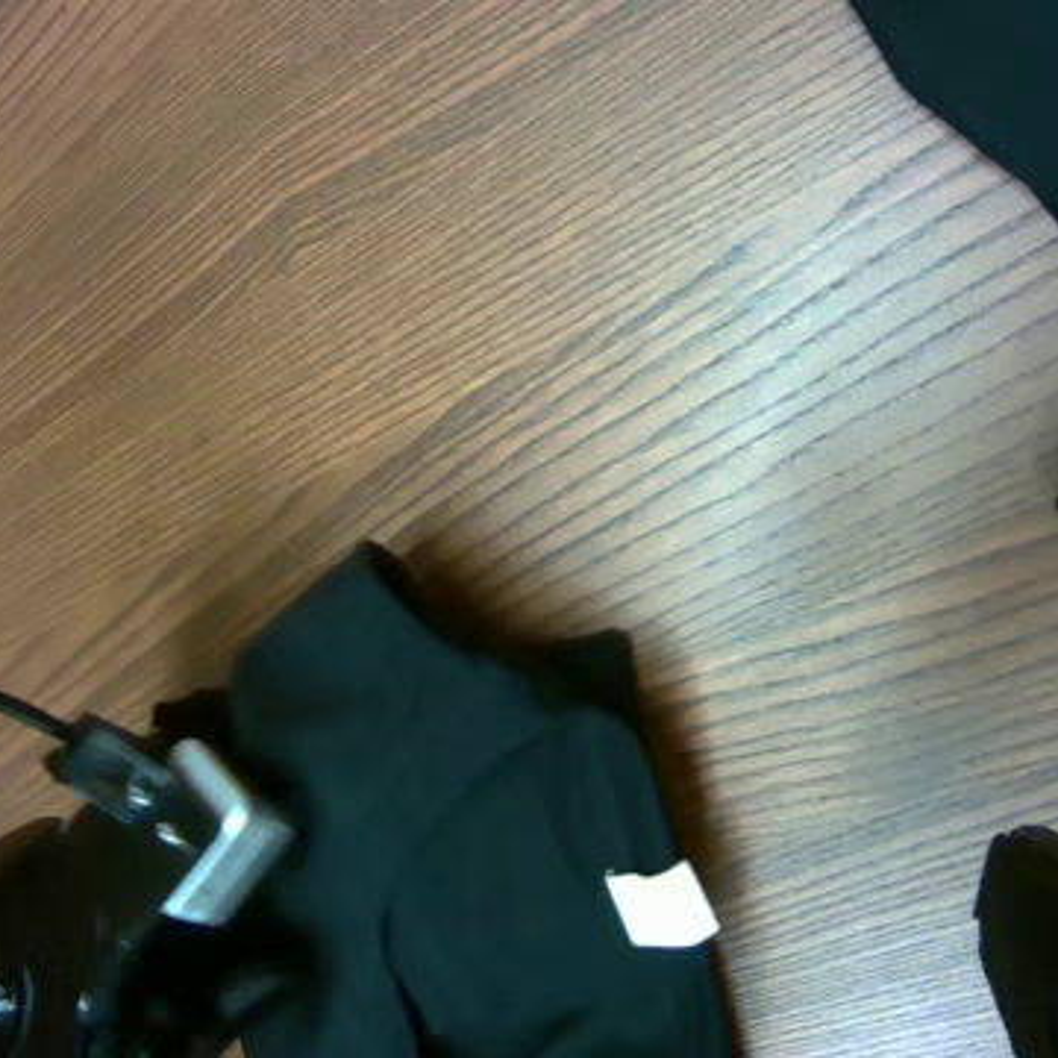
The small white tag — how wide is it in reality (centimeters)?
3 cm
